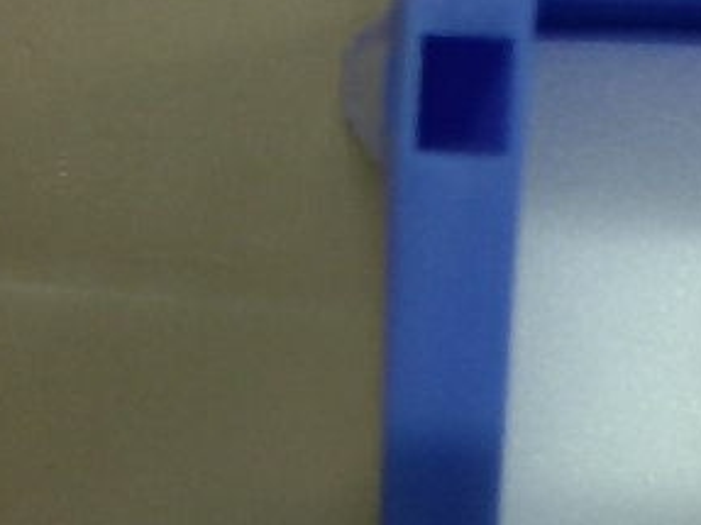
Tell me the distance from the viewpoint to pixel x=15, y=350. In cm, please. A rough figure will do. Spell it out.
Twenty-four centimetres
Tell me the distance from the viewpoint to pixel x=157, y=377. In cm, please. A rough figure will do. Spell it out.
Twenty-five centimetres
Tell me the distance from the viewpoint to pixel x=130, y=521. In cm, please. A rough figure will do. Spell it out.
Twenty-five centimetres
Tell me the distance from the viewpoint to pixel x=555, y=74. In cm, please. A rough figure will do. Spell it out.
Twenty-two centimetres
Tell me the distance from the viewpoint to pixel x=550, y=72. In cm, please. A rough figure will do. Spell it out.
Twenty-two centimetres
Tell me the distance from the viewpoint to pixel x=406, y=291. In cm, please. A rough figure will do. Spell it out.
Eleven centimetres
Can you tell how far pixel x=118, y=457 is from the camera? In cm, please. A rough figure will do. Spell it out.
Twenty-five centimetres
